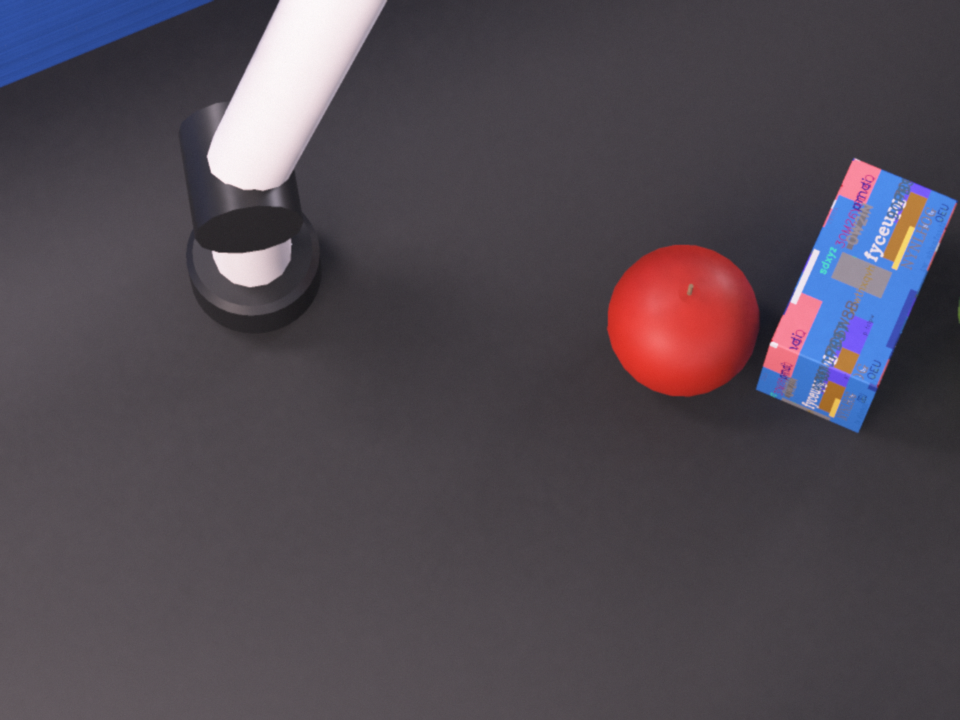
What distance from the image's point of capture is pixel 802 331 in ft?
4.73

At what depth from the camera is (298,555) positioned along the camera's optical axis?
1.47 m

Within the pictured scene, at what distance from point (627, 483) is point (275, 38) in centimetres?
36.0

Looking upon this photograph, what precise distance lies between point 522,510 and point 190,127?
11.12 inches

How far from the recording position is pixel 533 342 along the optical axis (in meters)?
1.52

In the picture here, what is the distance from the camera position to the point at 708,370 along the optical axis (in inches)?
57.12

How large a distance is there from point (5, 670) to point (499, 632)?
269 mm

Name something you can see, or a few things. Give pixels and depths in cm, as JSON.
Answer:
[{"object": "box", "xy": [855, 295], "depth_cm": 145.1}]

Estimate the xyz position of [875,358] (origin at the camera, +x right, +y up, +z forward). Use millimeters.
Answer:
(214, 1, 1437)

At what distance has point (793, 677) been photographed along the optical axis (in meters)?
1.45

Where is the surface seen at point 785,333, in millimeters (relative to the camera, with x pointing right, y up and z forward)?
(166, 14, 1442)

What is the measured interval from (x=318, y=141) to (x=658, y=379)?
25.8 cm

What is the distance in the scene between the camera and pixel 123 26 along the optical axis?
1.57 meters

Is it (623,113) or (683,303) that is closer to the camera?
(683,303)

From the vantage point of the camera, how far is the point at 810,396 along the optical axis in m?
1.48

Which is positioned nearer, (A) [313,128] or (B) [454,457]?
(A) [313,128]

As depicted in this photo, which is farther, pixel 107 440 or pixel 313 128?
pixel 107 440

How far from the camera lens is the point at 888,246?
4.796 feet
